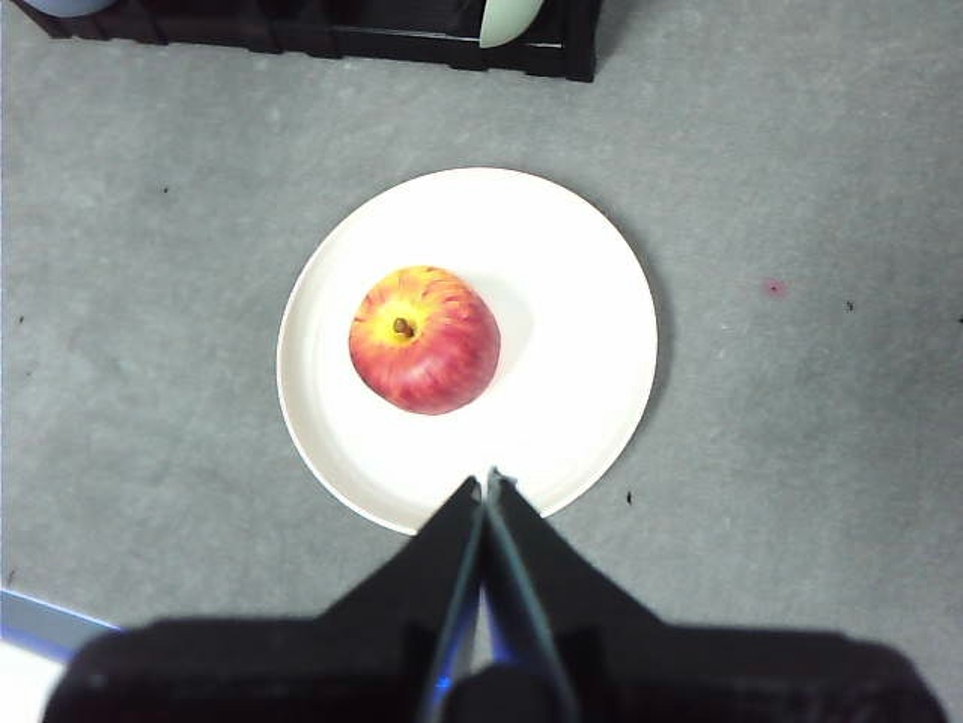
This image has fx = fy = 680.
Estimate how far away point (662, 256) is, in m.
0.375
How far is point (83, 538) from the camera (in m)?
0.388
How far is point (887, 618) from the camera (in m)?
0.309
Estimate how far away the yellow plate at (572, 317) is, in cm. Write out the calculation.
Actual size ≈ 20.2 cm
Edge pixels: (278, 372), (657, 322)
Size in pixels = sqrt((657 - 278)^2 + (372 - 322)^2) = 382 px
Distance from the camera = focal length * actual size / size in pixels = 680 * 20.2 / 382 = 36.0 cm
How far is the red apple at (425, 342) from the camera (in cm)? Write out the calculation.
Actual size ≈ 7.3 cm
Edge pixels: (371, 289), (478, 395)
Size in pixels = sqrt((478 - 371)^2 + (395 - 289)^2) = 151 px
Distance from the camera = focal length * actual size / size in pixels = 680 * 7.3 / 151 = 32.9 cm
